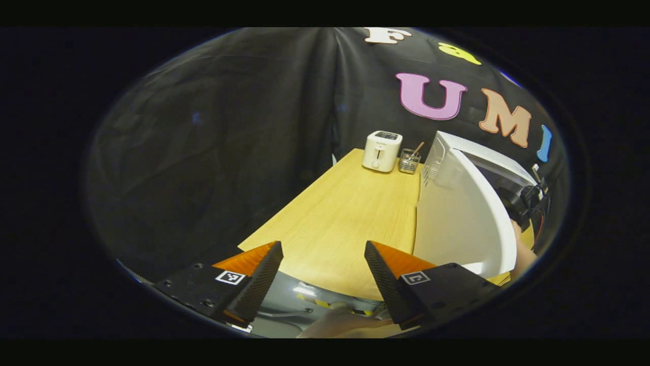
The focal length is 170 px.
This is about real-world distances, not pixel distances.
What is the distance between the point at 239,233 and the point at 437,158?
70.7cm

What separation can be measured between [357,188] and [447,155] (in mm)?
297

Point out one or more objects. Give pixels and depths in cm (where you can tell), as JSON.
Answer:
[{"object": "wooden table", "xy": [350, 218], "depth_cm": 39.5}, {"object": "toaster", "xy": [381, 151], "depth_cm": 54.3}, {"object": "open door", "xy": [459, 223]}]

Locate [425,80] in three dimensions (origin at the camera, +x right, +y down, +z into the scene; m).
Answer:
(0.432, -0.513, 0.454)

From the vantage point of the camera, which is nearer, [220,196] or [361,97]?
[220,196]

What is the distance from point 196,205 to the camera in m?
0.340

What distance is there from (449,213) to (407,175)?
1.394ft

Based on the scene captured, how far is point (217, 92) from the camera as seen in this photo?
0.275m

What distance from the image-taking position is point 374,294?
21.9 centimetres

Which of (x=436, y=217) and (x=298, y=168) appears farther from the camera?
(x=298, y=168)

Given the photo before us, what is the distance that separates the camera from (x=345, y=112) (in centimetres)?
71.3

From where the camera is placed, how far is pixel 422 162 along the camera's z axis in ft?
2.217

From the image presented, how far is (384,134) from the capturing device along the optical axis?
0.627 metres

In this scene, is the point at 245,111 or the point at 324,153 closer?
the point at 245,111

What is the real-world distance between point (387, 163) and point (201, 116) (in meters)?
0.615

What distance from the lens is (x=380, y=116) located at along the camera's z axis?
67.2 centimetres

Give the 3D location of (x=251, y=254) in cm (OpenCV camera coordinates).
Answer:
(-5.7, 6.1, 10.6)

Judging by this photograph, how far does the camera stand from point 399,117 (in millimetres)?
632
